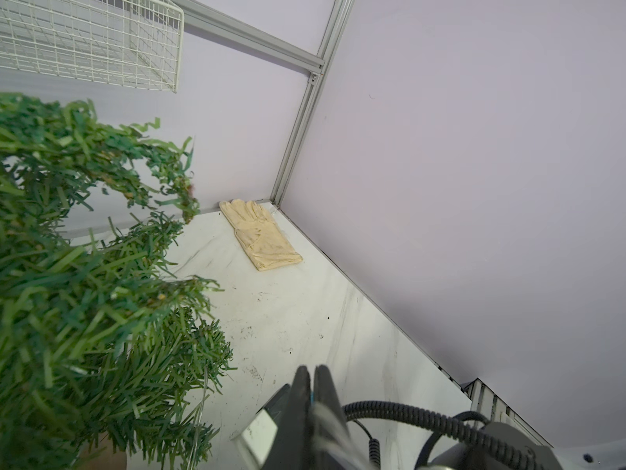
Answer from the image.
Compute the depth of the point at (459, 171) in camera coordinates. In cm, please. The depth is 54.7 cm.
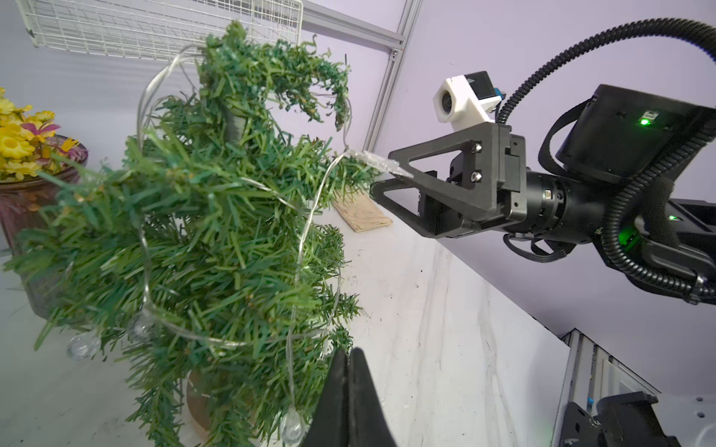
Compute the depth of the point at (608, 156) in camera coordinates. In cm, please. The depth is 19.0 cm.
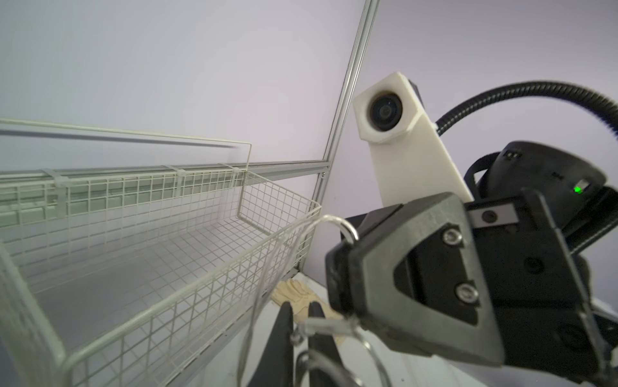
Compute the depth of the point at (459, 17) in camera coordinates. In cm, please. The depth is 55.7 cm.
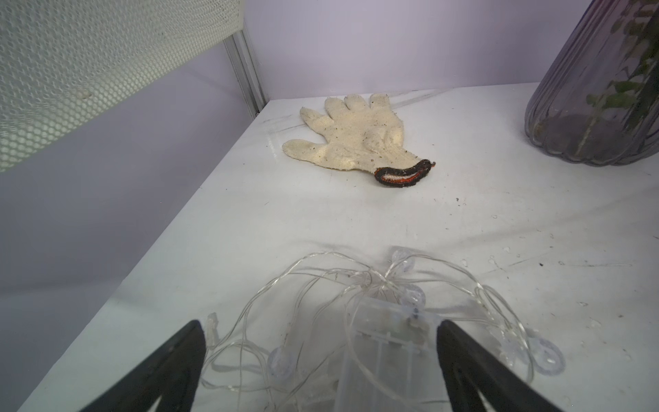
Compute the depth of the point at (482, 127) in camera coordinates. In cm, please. The depth is 27.2 cm.
